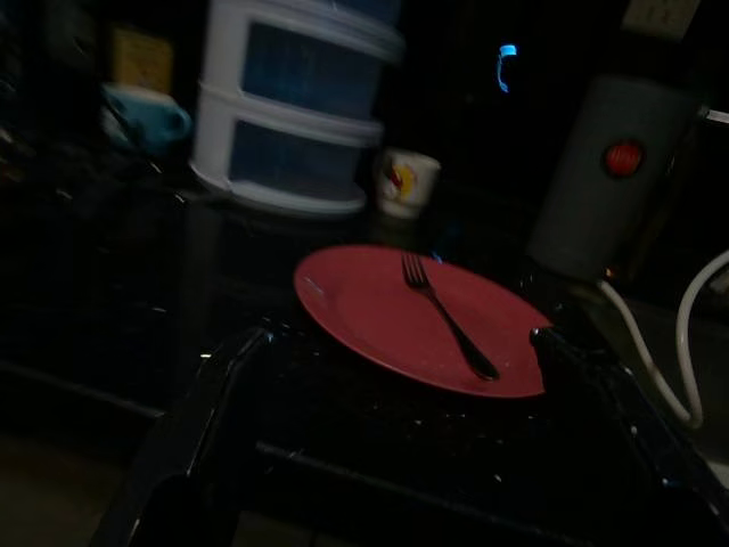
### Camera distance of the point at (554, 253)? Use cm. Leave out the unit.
62.0

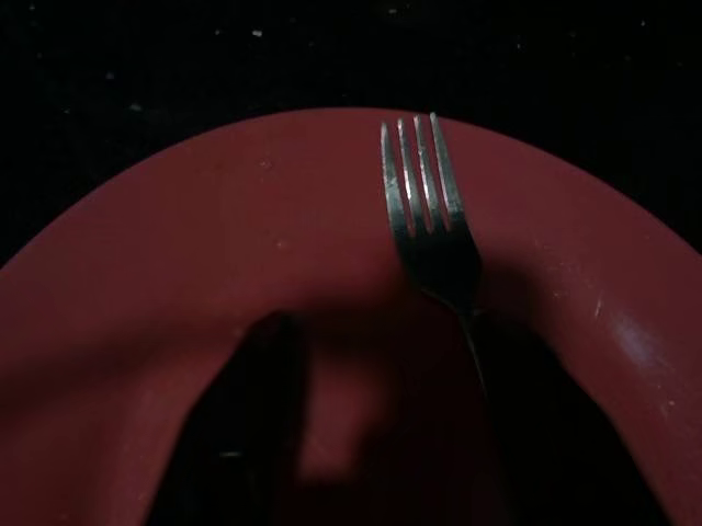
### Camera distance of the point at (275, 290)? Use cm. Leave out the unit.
10.7

